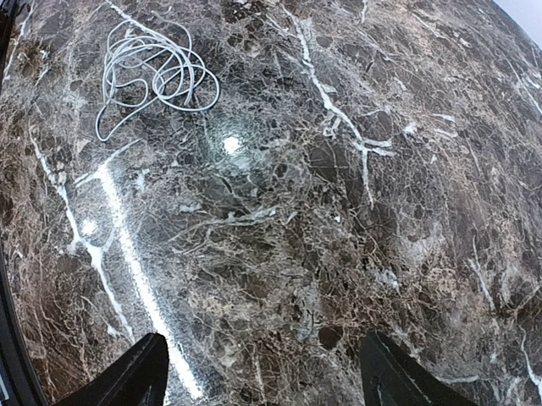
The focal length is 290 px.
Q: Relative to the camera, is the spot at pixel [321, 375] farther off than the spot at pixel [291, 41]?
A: No
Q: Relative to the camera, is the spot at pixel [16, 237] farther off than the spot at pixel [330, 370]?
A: Yes
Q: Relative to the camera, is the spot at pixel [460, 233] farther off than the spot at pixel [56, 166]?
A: No
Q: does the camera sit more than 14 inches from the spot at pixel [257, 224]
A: No
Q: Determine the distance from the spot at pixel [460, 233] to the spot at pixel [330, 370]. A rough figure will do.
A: Just about 5 inches.
